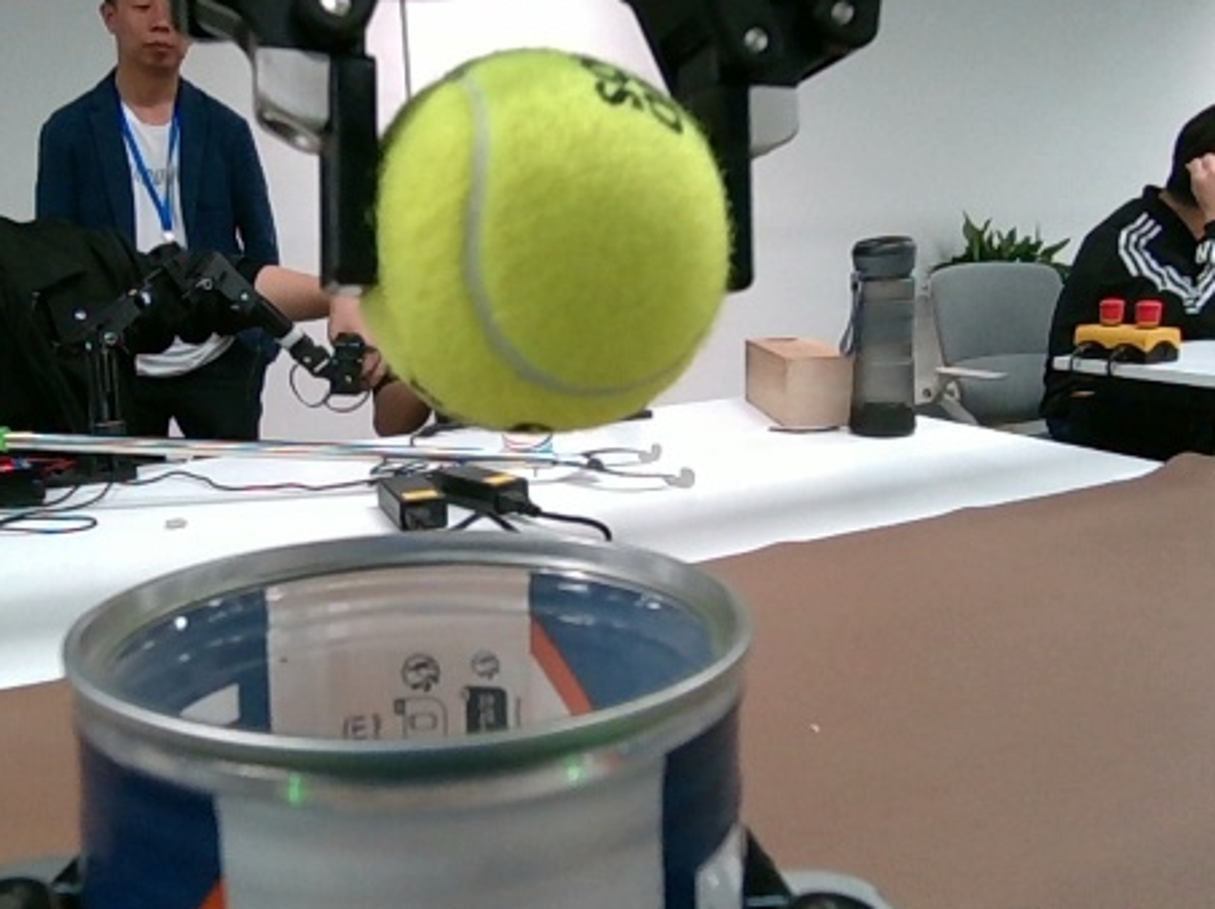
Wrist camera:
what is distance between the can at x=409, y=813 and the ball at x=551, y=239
The vector from the can to the ball has a length of 0.126 m.
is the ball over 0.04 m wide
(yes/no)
Yes
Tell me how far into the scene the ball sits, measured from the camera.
Along the camera's viewing axis, the ball is 0.189 m out.
